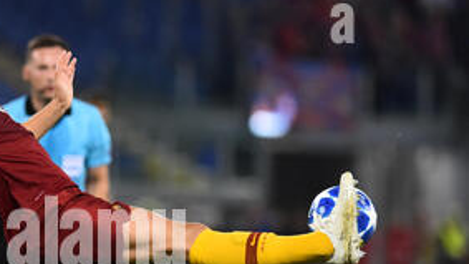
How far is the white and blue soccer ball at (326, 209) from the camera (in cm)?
850.8
